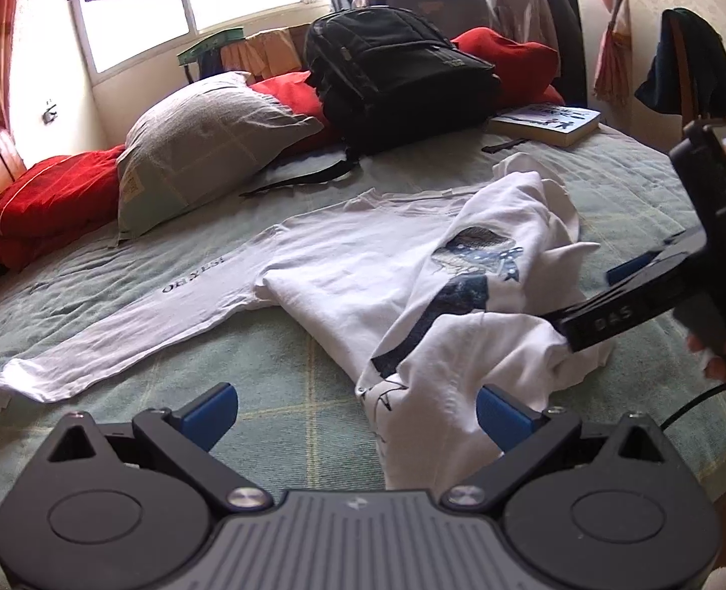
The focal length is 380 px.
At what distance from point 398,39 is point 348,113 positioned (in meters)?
0.205

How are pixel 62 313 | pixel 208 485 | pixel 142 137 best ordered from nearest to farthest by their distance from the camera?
pixel 208 485 → pixel 62 313 → pixel 142 137

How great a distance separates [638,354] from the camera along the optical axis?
23.0 cm

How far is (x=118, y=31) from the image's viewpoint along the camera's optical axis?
161.9cm

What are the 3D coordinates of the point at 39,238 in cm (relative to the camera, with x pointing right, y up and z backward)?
(-83.9, 15.1, -69.2)

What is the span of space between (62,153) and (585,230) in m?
2.340

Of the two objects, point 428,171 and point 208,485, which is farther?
point 428,171

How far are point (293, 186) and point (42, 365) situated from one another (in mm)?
487

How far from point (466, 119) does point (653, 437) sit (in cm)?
75.2

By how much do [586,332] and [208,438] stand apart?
0.602ft

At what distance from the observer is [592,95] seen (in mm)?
1639

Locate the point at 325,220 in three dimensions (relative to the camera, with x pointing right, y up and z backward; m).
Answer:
(-0.049, 0.097, -0.476)

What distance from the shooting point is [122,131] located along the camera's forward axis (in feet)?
6.530

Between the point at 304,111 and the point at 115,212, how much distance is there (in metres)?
0.497

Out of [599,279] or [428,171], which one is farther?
[428,171]

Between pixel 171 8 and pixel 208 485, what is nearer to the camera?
pixel 208 485

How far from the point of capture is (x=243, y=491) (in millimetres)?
61

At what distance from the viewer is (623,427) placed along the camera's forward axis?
0.241 ft

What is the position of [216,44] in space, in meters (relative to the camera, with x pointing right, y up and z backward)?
(-0.708, 1.223, -1.420)

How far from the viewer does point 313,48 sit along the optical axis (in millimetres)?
668

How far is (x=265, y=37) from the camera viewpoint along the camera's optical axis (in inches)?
57.29

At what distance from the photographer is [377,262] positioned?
0.366m

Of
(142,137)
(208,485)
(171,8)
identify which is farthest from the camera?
(171,8)
